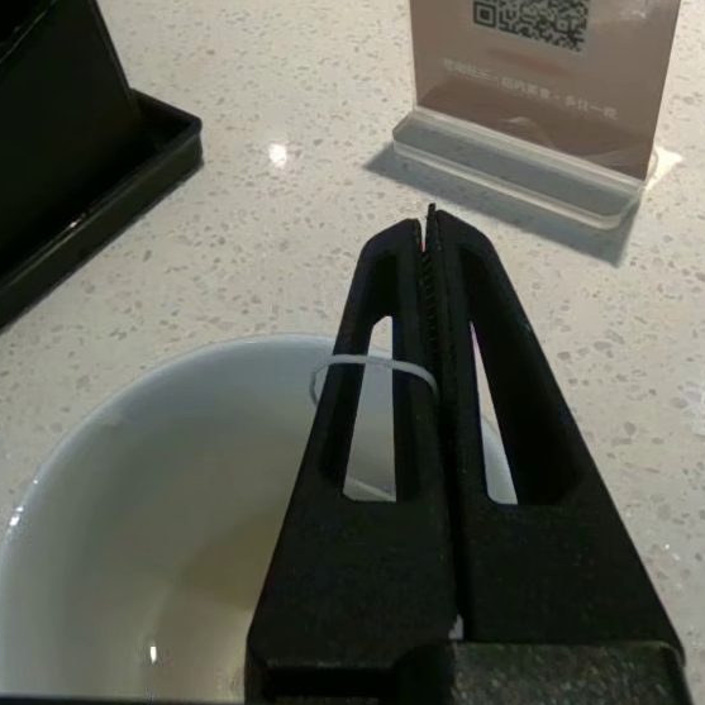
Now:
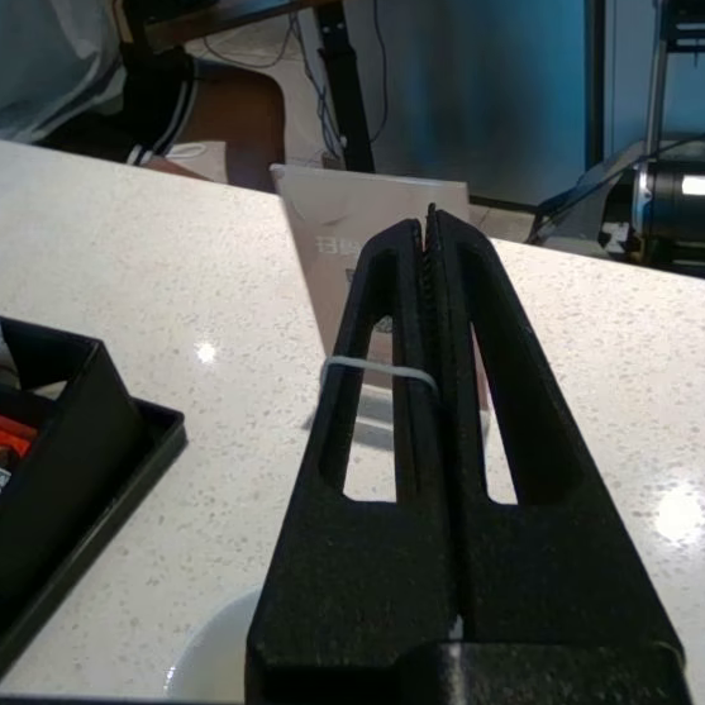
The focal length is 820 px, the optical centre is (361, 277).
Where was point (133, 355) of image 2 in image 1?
[154, 50]
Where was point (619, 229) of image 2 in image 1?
out of view
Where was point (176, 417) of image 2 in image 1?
[190, 124]
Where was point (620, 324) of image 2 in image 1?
out of view
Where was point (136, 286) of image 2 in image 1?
out of view
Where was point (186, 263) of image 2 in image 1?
out of view
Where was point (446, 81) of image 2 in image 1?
out of view
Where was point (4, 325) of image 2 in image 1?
out of view
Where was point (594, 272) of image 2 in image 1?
out of view
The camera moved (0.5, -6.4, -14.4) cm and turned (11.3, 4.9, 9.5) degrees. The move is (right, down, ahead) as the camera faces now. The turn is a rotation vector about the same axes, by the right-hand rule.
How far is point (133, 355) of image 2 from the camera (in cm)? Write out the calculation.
Match in image 1: (154, 50)
Lens distortion: small
Corrected for the turn = (154, 50) rotated by (-11.3, -4.9, -9.5) degrees = (64, 255)
Shift in y = 255 - 355 = -100 px
Pixels from centre = 255 - 277 = -22 px
Depth = (focal length * move down - pixels from centre * move ahead) / shift = (820 * (-6.4) - (-22) * (-14.4)) / (-100) = (-5248 - 316.8) / (-100) = -5564.8 / (-100) = 55.6 cm
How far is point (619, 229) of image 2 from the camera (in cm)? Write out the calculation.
Match in image 1: out of view, so can't triangulate
Depth by eye: about 149.4 cm
